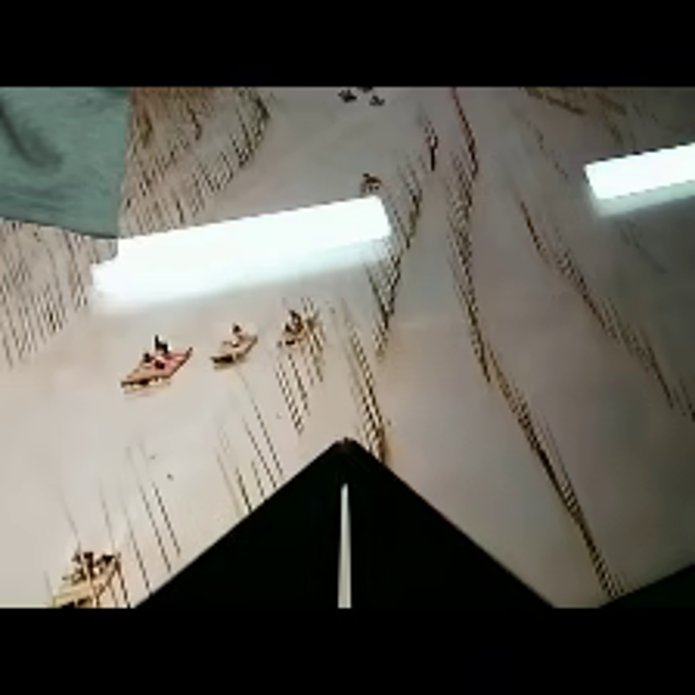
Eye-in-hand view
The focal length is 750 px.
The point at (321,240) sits 18.7 in from the camera.
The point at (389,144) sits 20.4 in from the camera.
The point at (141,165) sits 18.2 in from the camera.
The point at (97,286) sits 17.0 in from the camera.
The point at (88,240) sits 17.4 in from the camera.
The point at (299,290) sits 18.2 in from the camera.
